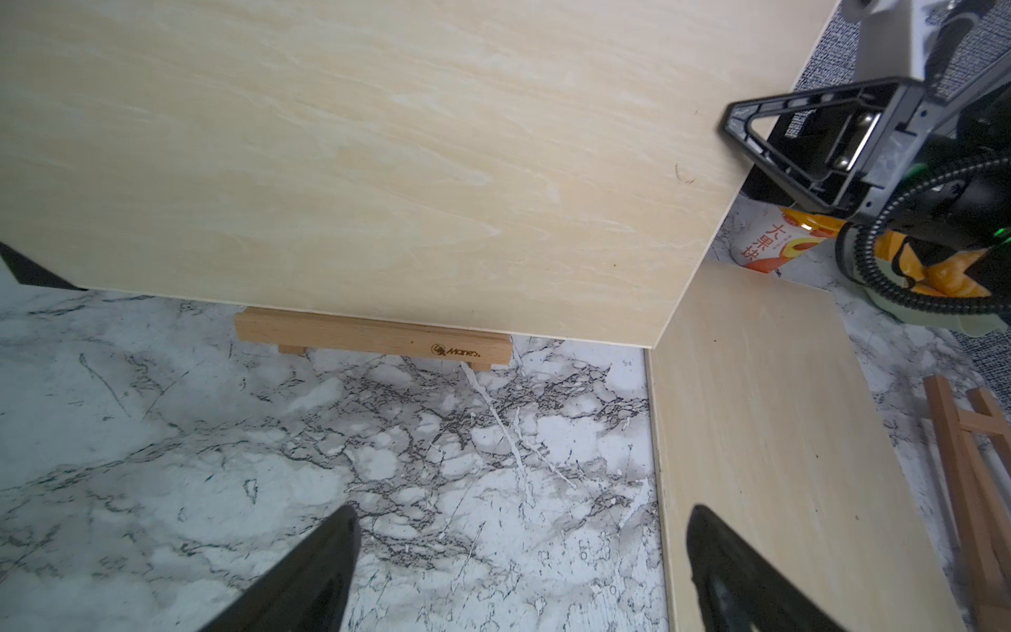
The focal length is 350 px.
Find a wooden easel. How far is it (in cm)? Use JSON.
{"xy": [293, 330], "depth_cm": 24.8}
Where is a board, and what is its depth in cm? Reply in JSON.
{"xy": [770, 437], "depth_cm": 36.1}
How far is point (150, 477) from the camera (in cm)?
23.0
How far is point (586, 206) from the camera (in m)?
0.242
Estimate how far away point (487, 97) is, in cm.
19.7
